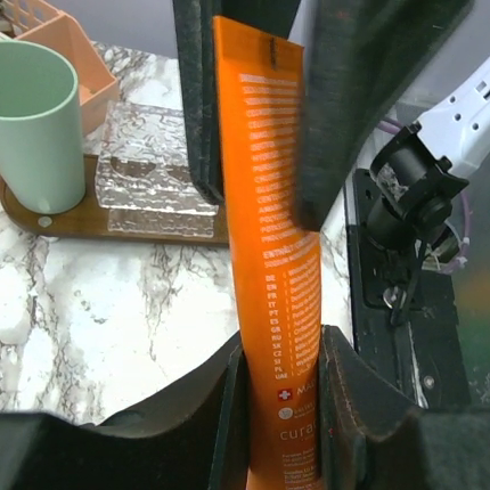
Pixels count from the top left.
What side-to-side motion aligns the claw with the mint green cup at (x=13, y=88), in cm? 23.7 cm left
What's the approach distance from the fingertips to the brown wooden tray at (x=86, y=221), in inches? 9.3 in
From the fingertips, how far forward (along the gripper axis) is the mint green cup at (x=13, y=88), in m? 0.278 m
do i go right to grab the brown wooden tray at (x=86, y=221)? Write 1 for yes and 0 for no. 0
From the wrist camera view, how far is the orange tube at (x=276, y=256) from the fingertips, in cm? 5.6 cm
